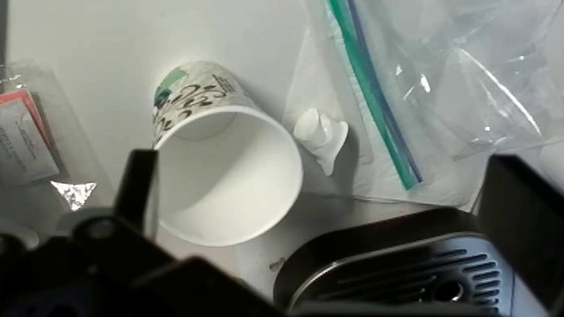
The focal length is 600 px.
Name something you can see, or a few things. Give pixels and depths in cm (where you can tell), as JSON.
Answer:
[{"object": "patterned white paper cup", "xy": [242, 181], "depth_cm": 38.8}, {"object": "crumpled clear plastic bag", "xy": [465, 42]}]

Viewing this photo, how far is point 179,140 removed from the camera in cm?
42.3

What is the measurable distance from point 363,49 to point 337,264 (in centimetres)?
17.8

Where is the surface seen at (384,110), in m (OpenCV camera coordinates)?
(0.070, -0.034, 0.428)

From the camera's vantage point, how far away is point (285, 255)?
1.702 feet

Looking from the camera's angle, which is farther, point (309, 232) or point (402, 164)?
point (309, 232)

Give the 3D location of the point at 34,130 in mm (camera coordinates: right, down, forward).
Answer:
(-172, -19, 401)

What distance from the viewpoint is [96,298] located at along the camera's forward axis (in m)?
0.110

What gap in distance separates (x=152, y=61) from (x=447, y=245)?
0.281m

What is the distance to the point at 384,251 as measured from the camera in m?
0.499

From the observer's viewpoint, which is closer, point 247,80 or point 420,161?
point 247,80

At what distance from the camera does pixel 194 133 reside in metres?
0.422

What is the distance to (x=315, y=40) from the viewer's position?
1.376 ft

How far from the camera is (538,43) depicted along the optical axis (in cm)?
46.9

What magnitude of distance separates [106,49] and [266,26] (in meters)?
0.110

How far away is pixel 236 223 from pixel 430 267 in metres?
0.223

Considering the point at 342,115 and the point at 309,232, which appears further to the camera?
the point at 309,232

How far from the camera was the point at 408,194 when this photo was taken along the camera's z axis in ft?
1.672
